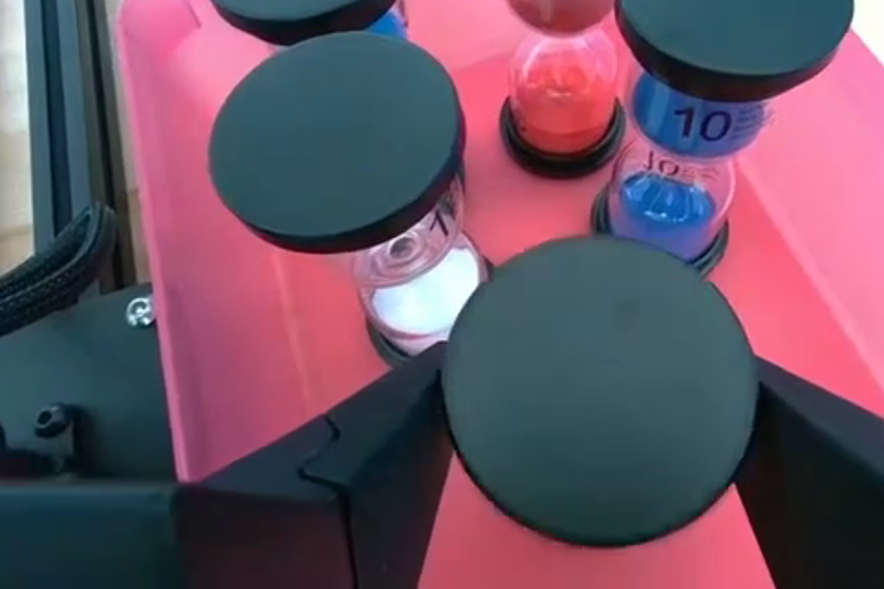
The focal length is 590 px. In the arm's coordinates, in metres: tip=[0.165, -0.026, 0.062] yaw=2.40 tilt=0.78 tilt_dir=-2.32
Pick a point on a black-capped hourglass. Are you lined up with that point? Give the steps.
Black-capped hourglass: at (599, 386)
Where the gripper would land if lowered straight down: (583, 368)
Gap right in the image ≈ 0.000 m
Gap up in the image ≈ -0.010 m
Image right, in the arm's axes = (cos(yaw), sin(yaw)) = (cos(2.40), sin(2.40)) = (-0.737, 0.675)
Image up, in the arm's axes = (-sin(yaw), cos(yaw)) = (-0.675, -0.737)
Move = gap right · image right + gap up · image up = 0.000 · (-0.737, 0.675) + (-0.010) · (-0.675, -0.737) = (0.007, 0.007) m
Goal = tip + move = (0.165, -0.026) + (0.007, 0.007) = (0.172, -0.019) m
Length of the move = √(0.007² + 0.007²) = 0.010 m
Lined up (within 0.02 m)? 0.010 < 0.02, so yes
